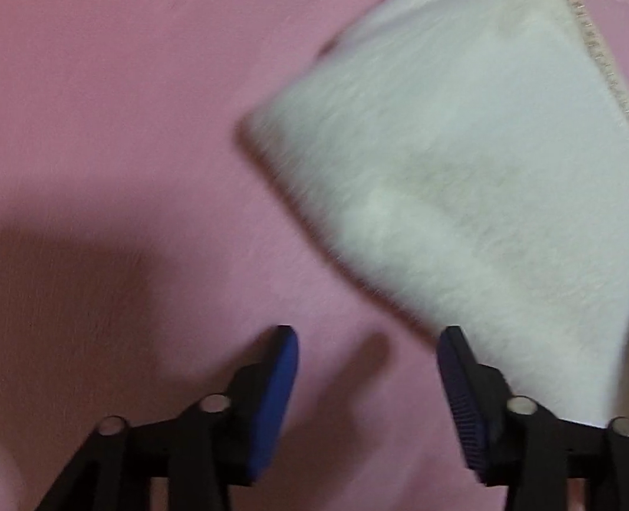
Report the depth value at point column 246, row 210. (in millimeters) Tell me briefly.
97mm.
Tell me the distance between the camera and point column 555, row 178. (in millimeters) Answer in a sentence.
It's 132mm away.
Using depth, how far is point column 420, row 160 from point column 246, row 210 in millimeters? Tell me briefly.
Roughly 56mm in a straight line.
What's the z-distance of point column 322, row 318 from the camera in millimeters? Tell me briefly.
Looks like 101mm.
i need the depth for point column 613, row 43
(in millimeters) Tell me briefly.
Depth: 204mm.
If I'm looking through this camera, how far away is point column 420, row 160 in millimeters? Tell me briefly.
Somewhere near 108mm.
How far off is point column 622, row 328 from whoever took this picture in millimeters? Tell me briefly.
141mm, roughly.
